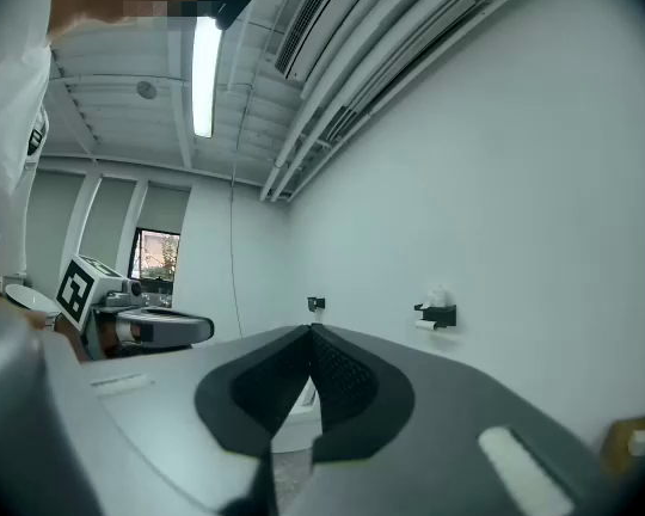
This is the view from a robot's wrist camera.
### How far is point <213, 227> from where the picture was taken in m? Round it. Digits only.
2.3

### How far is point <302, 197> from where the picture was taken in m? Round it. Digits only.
2.5

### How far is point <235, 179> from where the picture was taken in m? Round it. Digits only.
2.4

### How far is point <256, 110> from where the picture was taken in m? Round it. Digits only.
1.5

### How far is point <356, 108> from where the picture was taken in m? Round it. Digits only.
1.2

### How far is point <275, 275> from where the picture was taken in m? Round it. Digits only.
2.7

